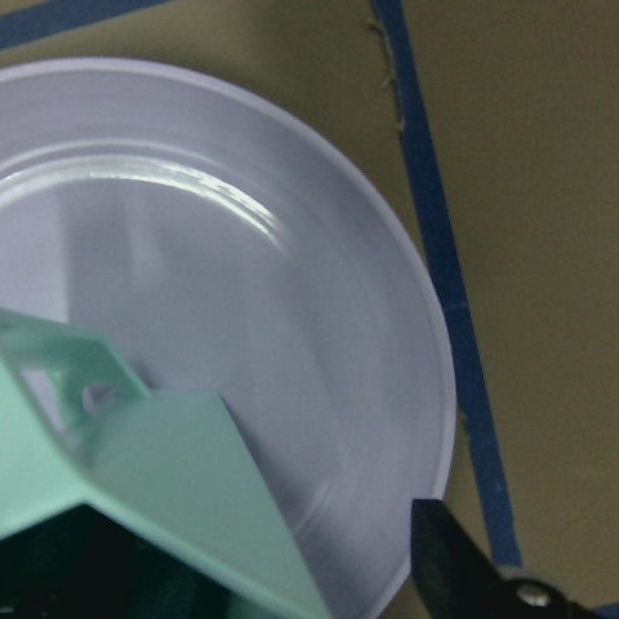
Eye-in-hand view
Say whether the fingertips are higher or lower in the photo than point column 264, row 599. higher
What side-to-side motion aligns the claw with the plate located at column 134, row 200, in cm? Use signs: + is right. -4.0
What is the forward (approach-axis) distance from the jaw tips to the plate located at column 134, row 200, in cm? 3.2
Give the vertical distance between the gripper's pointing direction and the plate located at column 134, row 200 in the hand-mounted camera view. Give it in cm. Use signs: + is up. +8.8
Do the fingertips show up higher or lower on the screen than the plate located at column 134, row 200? lower
